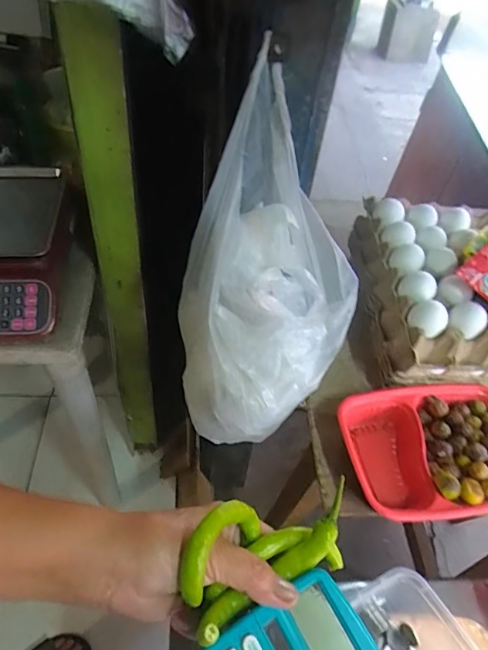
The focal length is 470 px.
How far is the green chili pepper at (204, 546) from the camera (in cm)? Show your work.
Endpoints: (252, 509), (179, 594)
Real size ≈ 6.9 cm
Size in the image = √((252 − 179)² + (594 − 509)²) = 112 px
Distance from the camera = focal length × real size ÷ size in the image = 470 × 6.9 ÷ 112 = 29.0 cm
